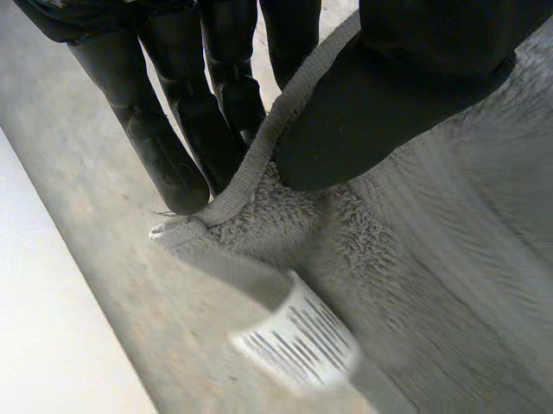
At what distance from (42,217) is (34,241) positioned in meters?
0.068

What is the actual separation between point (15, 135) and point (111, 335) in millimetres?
547

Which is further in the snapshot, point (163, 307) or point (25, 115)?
point (25, 115)

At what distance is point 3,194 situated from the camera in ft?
2.261

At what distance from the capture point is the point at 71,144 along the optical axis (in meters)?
0.741

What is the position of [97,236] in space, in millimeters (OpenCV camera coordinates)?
(-358, 54, 670)

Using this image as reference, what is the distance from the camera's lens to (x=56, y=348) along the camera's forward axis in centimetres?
56.3

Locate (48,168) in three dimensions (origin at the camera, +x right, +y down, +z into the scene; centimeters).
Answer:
(-51.0, -9.2, 75.0)

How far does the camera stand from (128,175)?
0.670 metres

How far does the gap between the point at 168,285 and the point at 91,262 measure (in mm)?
196

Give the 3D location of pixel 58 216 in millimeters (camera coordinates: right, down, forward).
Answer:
(-467, 13, 718)

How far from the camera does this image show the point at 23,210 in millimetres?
696

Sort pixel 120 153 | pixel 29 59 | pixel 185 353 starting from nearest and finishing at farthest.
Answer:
pixel 185 353
pixel 120 153
pixel 29 59

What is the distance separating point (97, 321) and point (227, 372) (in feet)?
0.963

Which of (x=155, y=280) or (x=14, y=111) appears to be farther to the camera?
(x=14, y=111)

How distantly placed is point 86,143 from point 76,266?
0.261 meters

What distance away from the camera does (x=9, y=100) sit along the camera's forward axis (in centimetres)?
83.7

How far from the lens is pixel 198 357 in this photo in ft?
1.788

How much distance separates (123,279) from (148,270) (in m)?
0.057

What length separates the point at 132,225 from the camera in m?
0.645

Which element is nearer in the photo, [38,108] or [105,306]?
[105,306]

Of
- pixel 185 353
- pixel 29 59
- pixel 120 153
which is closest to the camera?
pixel 185 353

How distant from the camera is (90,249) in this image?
0.671 meters
